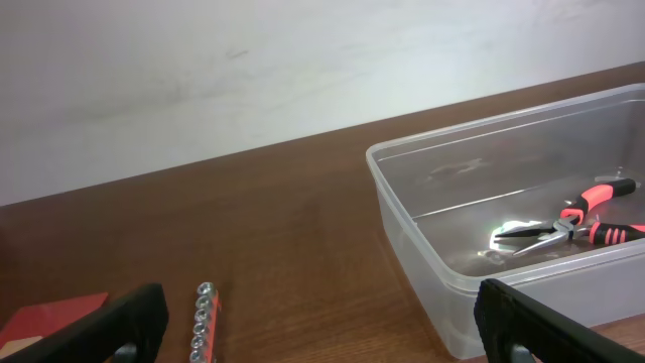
**Question:** If you covered the half of the photo that does show the part of the container seen at (x=478, y=177), which half would stay visible, left or right?
**Answer:** left

**Question:** If an object sitting exactly at the photo's centre swapped places with the pliers seen at (x=606, y=233), which way would the pliers seen at (x=606, y=233) move, left or right?
**Answer:** left

